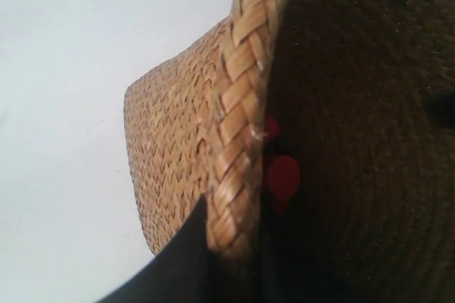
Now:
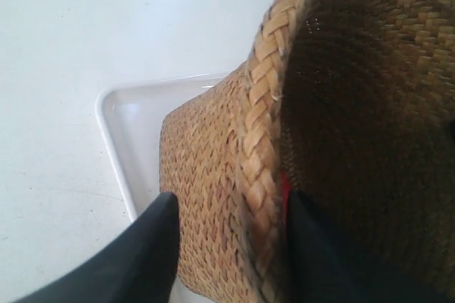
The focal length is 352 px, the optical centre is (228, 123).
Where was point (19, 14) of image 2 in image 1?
out of view
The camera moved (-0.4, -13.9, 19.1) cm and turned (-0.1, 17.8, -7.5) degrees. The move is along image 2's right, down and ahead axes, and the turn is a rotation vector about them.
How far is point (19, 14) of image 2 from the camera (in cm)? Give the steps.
Match in image 1: out of view, so can't triangulate
Depth ≈ 37.0 cm
